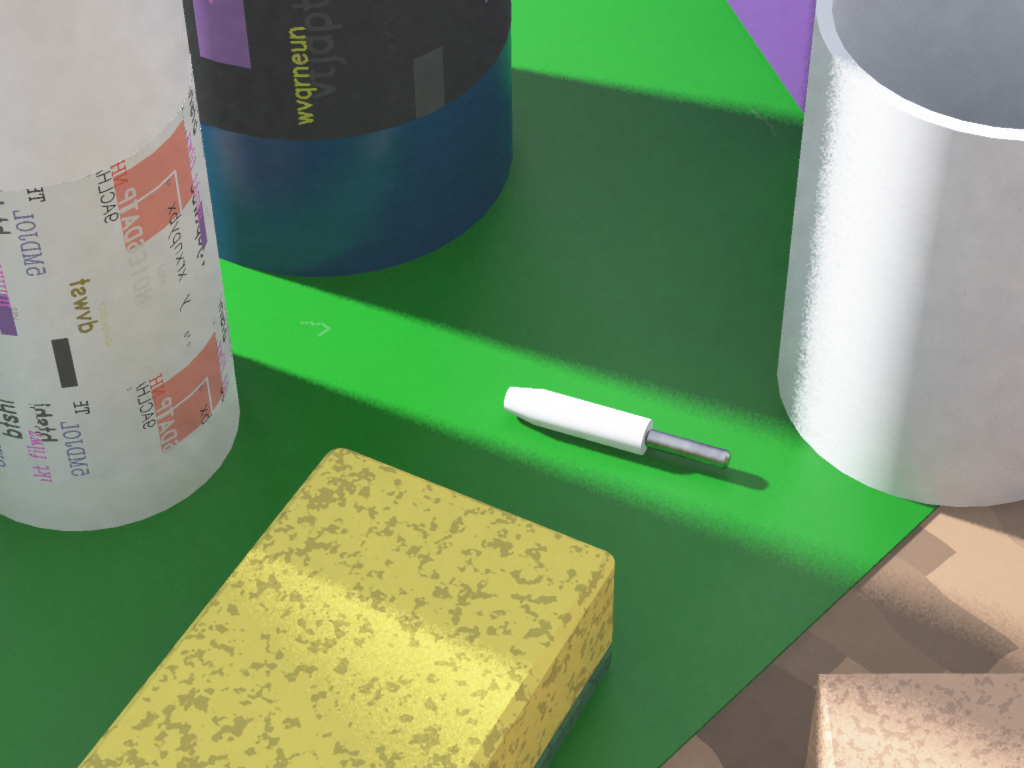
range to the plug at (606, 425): 46.6 cm.
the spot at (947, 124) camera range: 39.3 cm.
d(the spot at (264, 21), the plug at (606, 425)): 10.9 cm.
